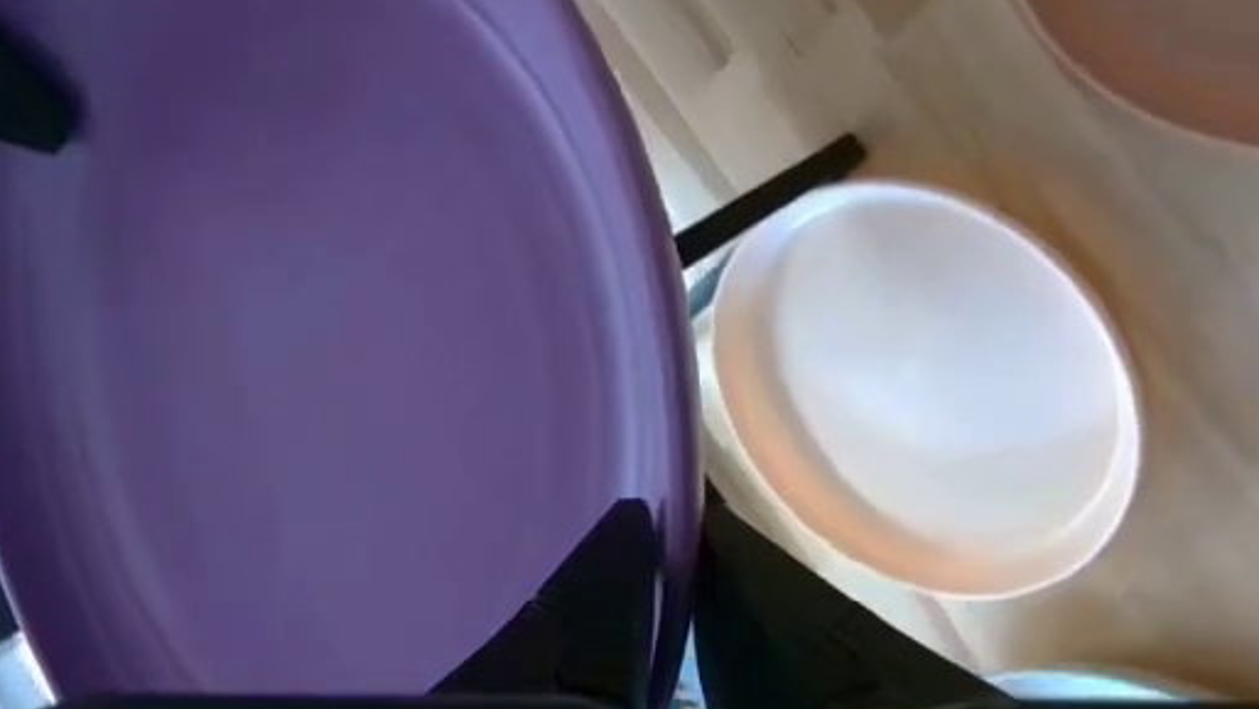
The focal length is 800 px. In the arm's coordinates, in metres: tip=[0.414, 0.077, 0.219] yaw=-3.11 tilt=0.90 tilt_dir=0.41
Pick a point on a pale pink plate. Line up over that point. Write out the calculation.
Pale pink plate: at (921, 420)
Going straight down, the gripper lands at: (1240, 161)
Gap right in the picture ≈ -0.067 m
Gap up in the picture ≈ -0.132 m
Picture right, in the arm's axes = (cos(yaw), sin(yaw)) = (cos(-3.11), sin(-3.11)) = (-1.000, -0.032)
Picture up, in the arm's axes = (-sin(yaw), cos(yaw)) = (0.032, -1.000)
Move = gap right · picture right + gap up · picture up = -0.067 · (-1.000, -0.032) + (-0.132) · (0.032, -1.000) = (0.063, 0.134) m
New position = tip + move = (0.414, 0.077) + (0.063, 0.134) = (0.477, 0.211) m
Distance to move = √(0.063² + 0.134²) = 0.148 m
Already lined up (within 0.02 m)? 0.148 ≥ 0.02, so no
